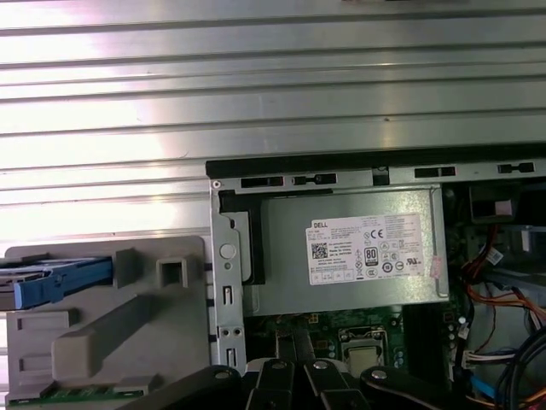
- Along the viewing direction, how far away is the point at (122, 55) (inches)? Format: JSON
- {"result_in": 15.1}
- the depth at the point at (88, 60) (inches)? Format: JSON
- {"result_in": 15.1}
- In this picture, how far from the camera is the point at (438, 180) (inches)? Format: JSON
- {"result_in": 8.5}
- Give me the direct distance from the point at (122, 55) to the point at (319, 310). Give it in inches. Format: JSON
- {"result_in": 14.0}
